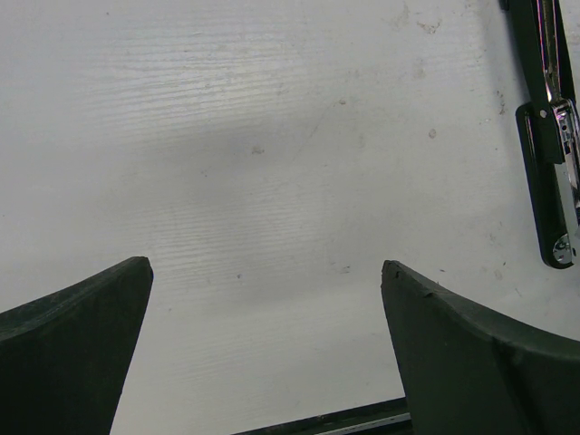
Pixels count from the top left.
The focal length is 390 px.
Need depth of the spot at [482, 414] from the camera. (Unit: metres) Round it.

0.08 metres

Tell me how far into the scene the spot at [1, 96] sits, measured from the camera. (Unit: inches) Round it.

10 inches

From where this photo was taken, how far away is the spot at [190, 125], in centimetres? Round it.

27 centimetres

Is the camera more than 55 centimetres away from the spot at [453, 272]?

No

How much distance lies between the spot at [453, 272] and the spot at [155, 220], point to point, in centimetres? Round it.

25 centimetres

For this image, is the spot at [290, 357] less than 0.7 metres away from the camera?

Yes

